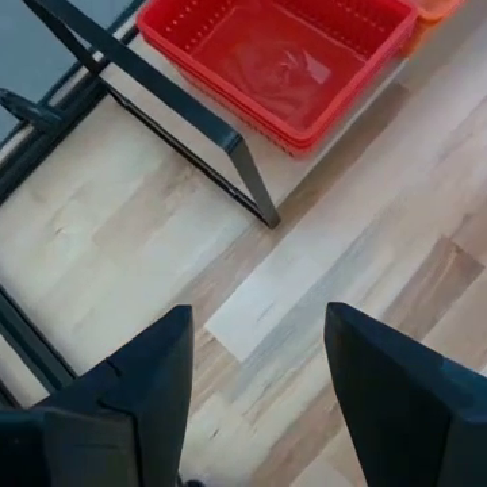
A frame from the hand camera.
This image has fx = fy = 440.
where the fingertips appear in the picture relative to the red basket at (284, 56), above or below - Below
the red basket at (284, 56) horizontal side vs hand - Right
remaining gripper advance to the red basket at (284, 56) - 29 cm
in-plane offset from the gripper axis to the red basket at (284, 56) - Right 4 cm, up 8 cm
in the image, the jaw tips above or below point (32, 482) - Above
